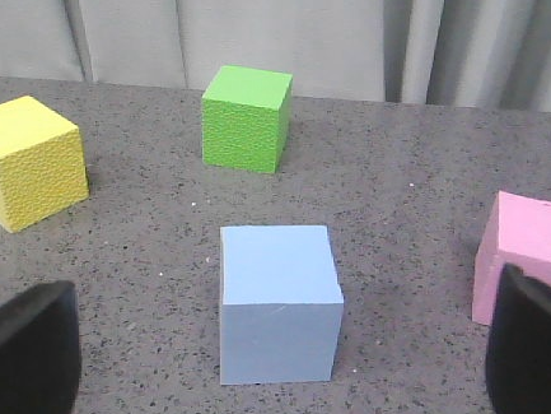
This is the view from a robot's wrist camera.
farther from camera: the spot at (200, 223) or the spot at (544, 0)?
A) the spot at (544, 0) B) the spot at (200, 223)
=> A
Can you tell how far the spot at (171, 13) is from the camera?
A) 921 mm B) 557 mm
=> B
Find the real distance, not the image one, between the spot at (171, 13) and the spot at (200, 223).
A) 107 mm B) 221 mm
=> B
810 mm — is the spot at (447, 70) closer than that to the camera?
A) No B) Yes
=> B
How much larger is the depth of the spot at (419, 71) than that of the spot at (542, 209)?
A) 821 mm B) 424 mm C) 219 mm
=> C
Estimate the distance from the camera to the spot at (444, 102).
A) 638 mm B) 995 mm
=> A
